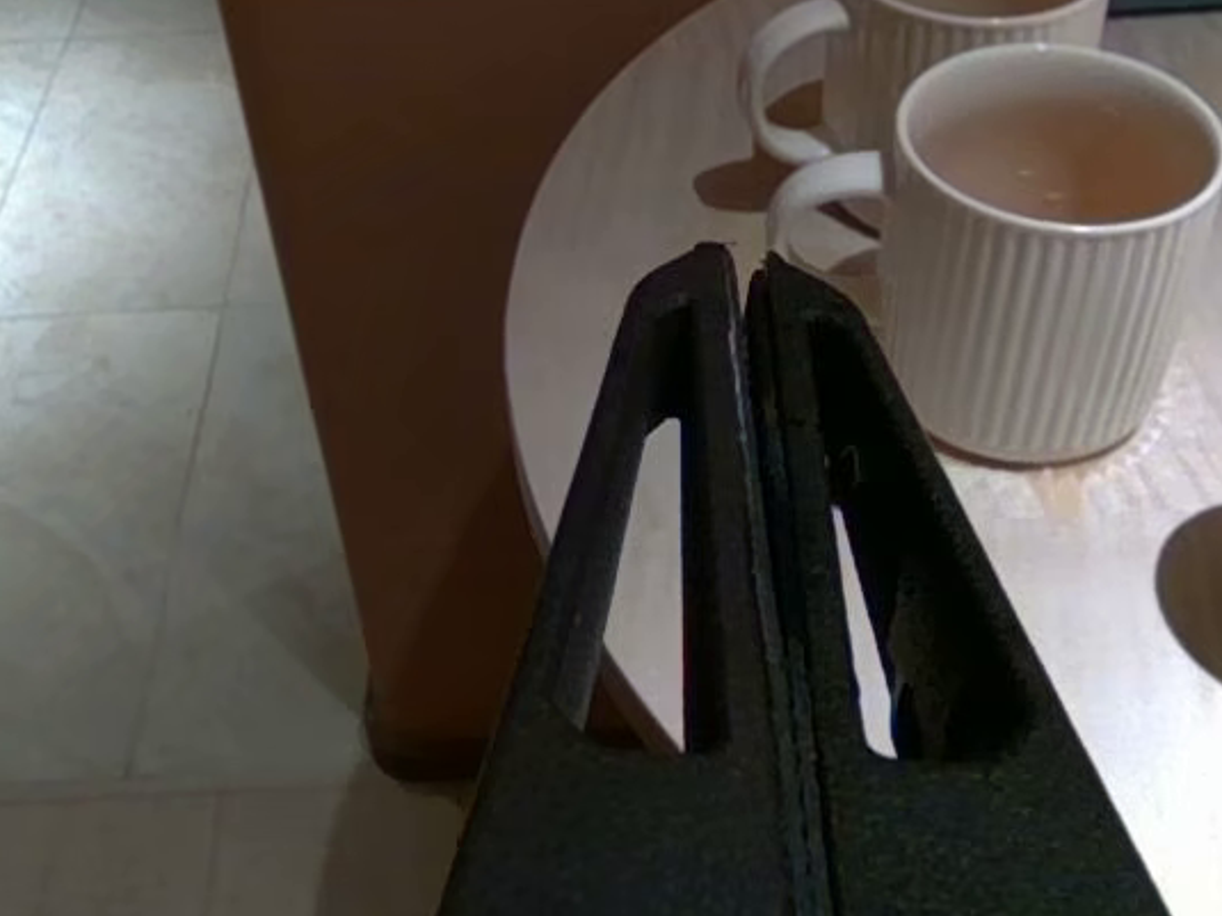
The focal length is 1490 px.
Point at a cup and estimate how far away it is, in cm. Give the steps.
Pixel: (1047, 179)
Edges: (914, 83), (1161, 379)
Span in pixels = sqrt((1161 - 914)**2 + (379 - 83)**2) = 386 px
Physical span ~ 11.4 cm
Depth = focal length * physical span / span in pixels = 1490 * 11.4 / 386 = 44.0 cm
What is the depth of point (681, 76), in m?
0.620
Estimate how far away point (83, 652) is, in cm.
130.2
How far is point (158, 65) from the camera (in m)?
1.982
